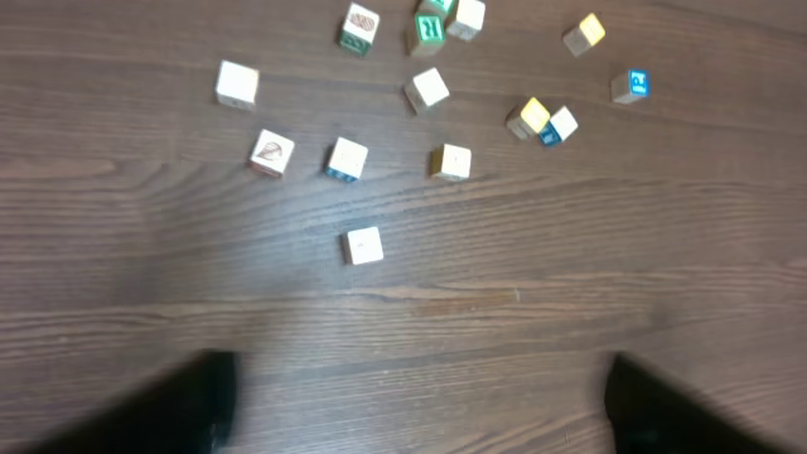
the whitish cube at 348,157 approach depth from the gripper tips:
30.1 cm
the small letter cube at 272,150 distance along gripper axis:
28.2 cm
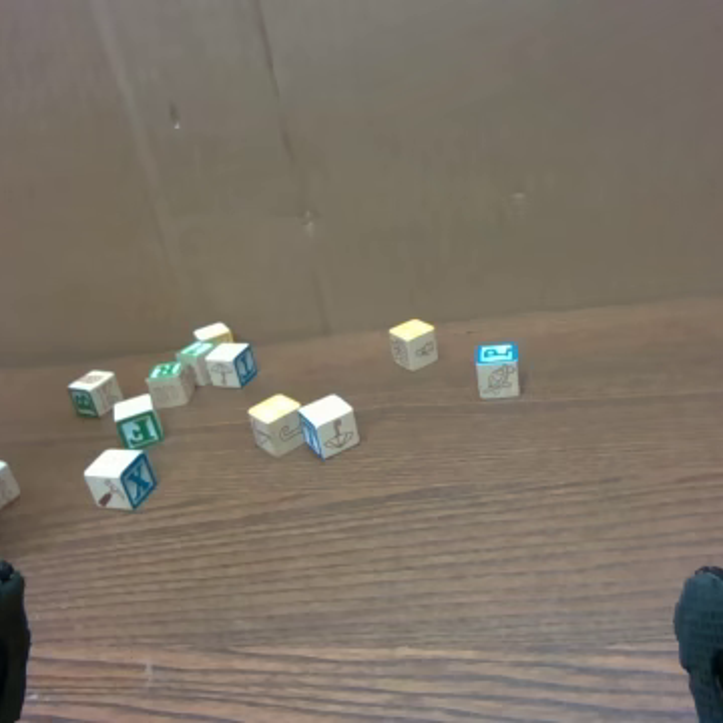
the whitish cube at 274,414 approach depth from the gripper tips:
33.5 cm
